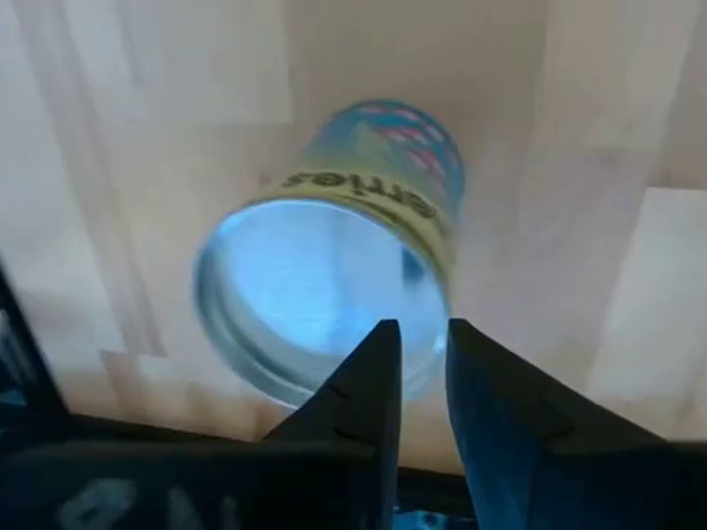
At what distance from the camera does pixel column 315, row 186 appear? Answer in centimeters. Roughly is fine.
Around 11 centimeters.
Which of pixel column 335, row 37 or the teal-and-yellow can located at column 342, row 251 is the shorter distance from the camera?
The teal-and-yellow can located at column 342, row 251.
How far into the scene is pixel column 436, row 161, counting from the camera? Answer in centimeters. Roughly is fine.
Around 15 centimeters.
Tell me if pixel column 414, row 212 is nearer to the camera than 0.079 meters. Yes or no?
No.
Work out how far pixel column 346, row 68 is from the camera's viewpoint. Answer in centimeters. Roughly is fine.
Around 18 centimeters.
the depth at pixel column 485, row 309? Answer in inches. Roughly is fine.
Around 9 inches.
